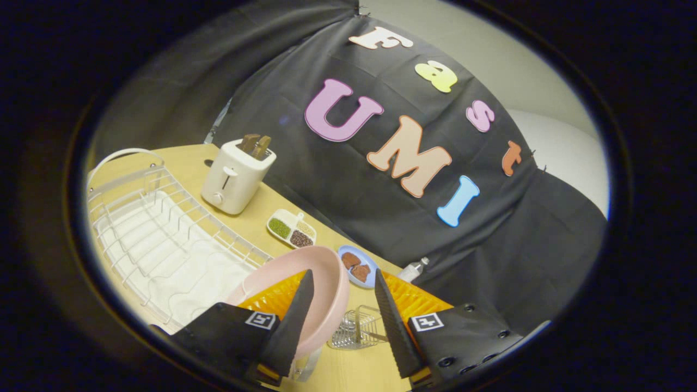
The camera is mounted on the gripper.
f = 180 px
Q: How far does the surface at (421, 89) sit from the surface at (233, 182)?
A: Looks like 88.6 centimeters.
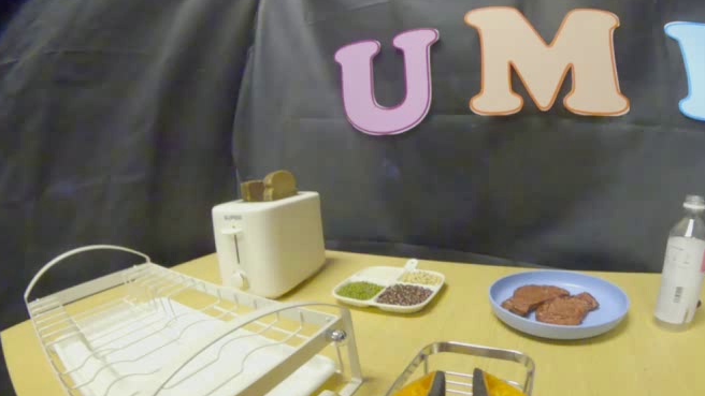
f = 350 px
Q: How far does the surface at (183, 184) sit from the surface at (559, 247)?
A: Looks like 104.6 centimeters.
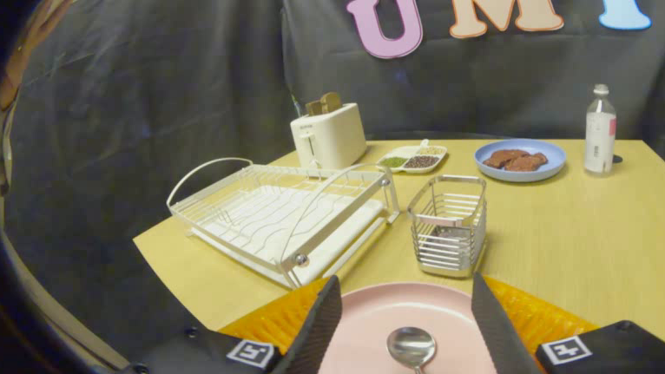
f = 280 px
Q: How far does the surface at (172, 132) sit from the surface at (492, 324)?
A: Looks like 109.3 centimeters.
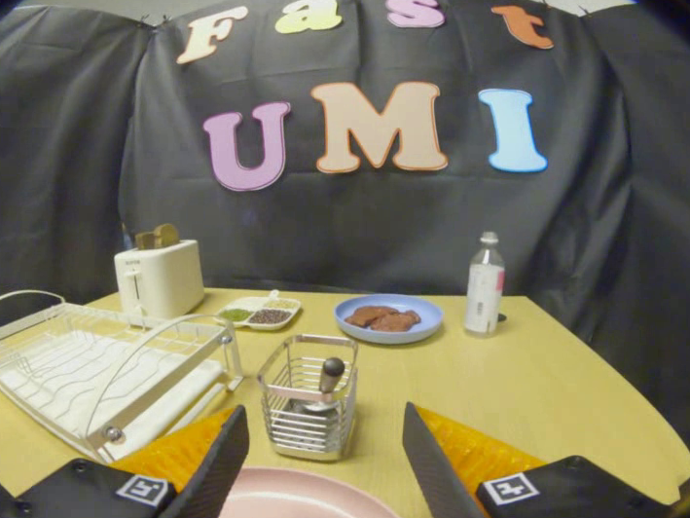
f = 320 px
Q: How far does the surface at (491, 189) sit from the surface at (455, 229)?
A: Looks like 15.5 centimeters.
